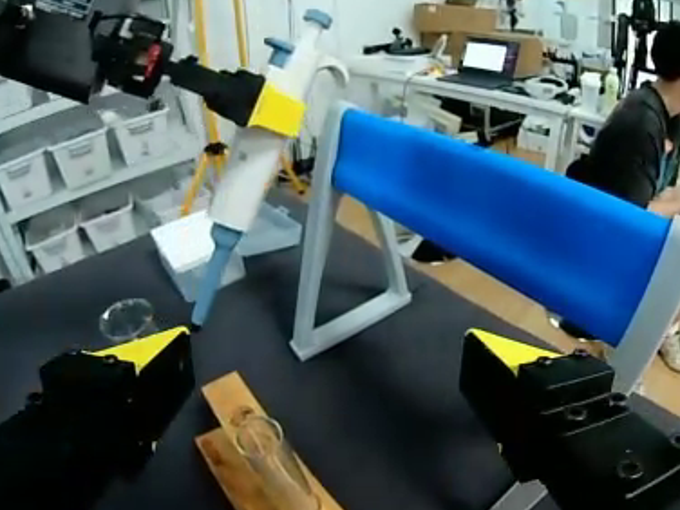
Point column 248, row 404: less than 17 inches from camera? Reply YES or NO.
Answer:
YES
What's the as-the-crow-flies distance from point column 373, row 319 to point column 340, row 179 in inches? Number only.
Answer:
8.1
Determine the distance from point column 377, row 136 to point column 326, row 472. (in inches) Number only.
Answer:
11.7
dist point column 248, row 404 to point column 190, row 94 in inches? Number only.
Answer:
82.8
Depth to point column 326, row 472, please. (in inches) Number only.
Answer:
12.3
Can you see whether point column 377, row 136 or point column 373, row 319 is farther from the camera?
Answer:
point column 373, row 319
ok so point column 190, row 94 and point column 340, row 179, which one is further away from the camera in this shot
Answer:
point column 190, row 94
